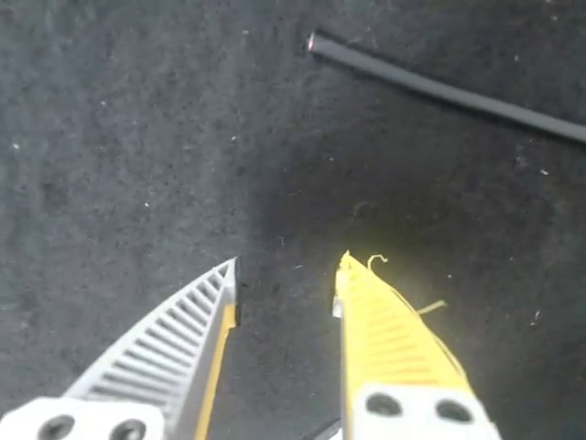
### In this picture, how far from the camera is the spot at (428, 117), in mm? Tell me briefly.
Measured from the camera, the spot at (428, 117) is 118 mm away.

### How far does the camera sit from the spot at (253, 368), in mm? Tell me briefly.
From the viewpoint of this photo, the spot at (253, 368) is 156 mm away.

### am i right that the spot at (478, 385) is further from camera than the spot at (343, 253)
Yep

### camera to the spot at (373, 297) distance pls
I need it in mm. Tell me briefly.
The distance between the lens and the spot at (373, 297) is 105 mm.

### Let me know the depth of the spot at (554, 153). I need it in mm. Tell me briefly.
Looking through the camera, the spot at (554, 153) is about 122 mm away.

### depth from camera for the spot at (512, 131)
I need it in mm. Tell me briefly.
From where the picture was taken, the spot at (512, 131) is about 119 mm away.

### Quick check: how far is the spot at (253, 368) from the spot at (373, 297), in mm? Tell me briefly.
Straight-line distance, the spot at (253, 368) to the spot at (373, 297): 71 mm.

